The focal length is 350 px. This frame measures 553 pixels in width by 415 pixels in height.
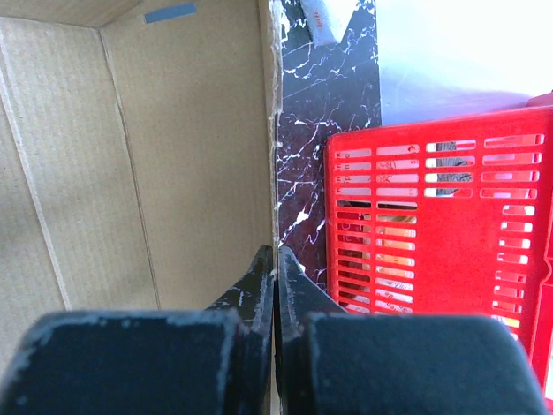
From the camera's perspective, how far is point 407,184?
0.355 meters

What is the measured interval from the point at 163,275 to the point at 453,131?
0.282 metres

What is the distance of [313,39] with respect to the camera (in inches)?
14.40

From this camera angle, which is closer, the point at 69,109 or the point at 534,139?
the point at 69,109

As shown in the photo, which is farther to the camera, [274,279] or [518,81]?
[518,81]

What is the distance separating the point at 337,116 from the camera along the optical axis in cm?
44.5

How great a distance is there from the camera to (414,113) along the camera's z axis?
1.965 feet

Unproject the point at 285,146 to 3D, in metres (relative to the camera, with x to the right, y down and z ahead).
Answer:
(0.009, -0.060, 0.337)

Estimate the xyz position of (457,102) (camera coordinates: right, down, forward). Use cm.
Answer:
(29.5, -17.1, 55.8)

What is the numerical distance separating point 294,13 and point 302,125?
106mm

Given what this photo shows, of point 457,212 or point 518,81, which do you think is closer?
point 457,212

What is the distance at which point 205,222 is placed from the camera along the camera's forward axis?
0.607ft

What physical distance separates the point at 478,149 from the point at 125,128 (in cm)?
29.2

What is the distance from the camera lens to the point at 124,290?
0.664 feet

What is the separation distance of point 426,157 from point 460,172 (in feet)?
0.114

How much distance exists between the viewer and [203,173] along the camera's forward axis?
6.93 inches

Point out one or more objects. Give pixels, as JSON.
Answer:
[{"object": "cardboard panel", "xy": [171, 128]}]

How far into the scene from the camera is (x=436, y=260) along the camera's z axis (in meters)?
0.355
